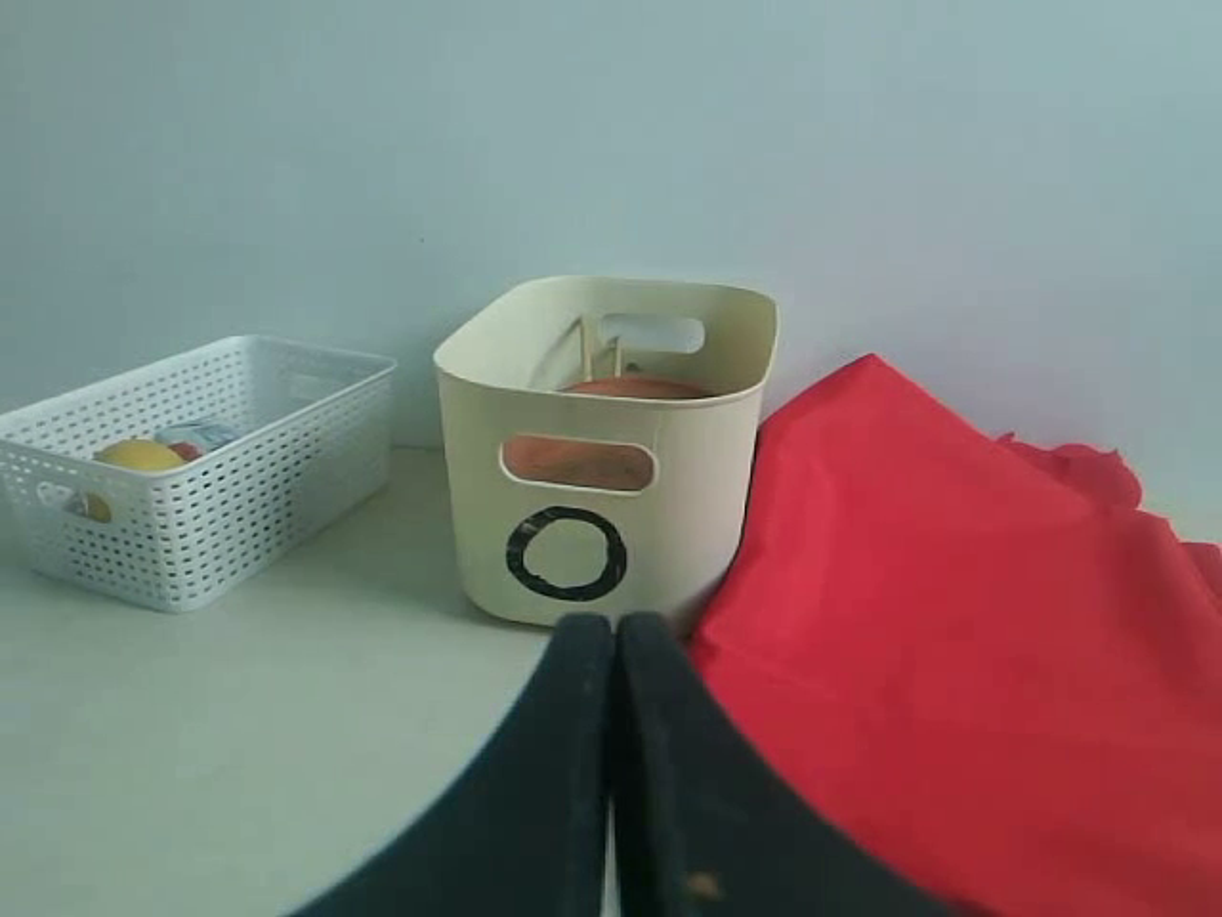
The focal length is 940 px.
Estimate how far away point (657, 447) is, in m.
0.444
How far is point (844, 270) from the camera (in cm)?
64.7
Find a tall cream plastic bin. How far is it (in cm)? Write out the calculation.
Position in the image: (548, 553)
Edge pixels: (445, 447), (750, 455)
Span in pixels = √((750 - 445)² + (455 - 447)²) = 305 px
True span ≈ 15.6 cm
Distance = focal length × true span / span in pixels = 940 × 15.6 / 305 = 48.1 cm
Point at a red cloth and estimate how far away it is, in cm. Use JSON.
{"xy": [951, 631], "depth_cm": 49.3}
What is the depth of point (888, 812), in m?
0.378
